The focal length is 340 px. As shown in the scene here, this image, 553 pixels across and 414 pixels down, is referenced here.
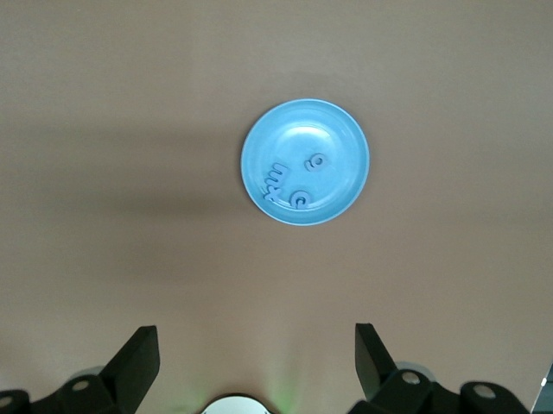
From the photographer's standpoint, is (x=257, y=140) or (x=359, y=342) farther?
(x=257, y=140)

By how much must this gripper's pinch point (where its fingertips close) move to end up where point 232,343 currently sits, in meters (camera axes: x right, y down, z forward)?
(-0.076, 0.199, 0.471)

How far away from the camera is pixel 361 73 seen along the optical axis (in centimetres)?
49.5

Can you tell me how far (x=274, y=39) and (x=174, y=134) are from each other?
201mm

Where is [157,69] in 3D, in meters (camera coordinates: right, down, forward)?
(-0.173, -0.199, 0.475)

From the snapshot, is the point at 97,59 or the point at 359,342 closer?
the point at 359,342

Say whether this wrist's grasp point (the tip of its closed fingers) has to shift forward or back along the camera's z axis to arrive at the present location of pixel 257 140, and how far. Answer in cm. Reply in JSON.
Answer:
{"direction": "forward", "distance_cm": 33.9}

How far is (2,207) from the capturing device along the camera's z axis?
0.52m

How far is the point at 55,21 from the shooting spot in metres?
0.45

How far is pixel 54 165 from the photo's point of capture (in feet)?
1.67

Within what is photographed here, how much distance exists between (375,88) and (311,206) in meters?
0.21

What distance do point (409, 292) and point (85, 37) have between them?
667mm

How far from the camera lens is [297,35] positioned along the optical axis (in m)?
0.47

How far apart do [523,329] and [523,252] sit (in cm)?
18.1

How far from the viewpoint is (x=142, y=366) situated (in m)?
0.13

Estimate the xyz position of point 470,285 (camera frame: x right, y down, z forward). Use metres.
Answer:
(0.364, 0.146, 0.629)

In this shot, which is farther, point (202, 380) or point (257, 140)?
point (202, 380)

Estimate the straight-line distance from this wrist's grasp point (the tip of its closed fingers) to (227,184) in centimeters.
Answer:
39.1

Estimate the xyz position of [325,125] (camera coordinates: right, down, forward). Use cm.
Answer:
(7.1, -12.6, 50.9)

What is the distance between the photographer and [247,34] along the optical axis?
1.535 feet

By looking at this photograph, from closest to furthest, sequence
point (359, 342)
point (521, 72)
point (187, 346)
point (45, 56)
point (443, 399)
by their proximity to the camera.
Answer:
point (443, 399)
point (359, 342)
point (45, 56)
point (521, 72)
point (187, 346)

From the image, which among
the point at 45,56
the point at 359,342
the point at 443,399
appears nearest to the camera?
the point at 443,399

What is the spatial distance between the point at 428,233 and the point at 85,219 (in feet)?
1.90

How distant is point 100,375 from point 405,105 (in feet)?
1.71

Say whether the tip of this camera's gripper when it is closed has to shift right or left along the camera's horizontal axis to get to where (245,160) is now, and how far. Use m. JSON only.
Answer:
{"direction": "left", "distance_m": 0.039}

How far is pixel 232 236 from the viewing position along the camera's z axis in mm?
565

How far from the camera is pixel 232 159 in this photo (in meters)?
0.52
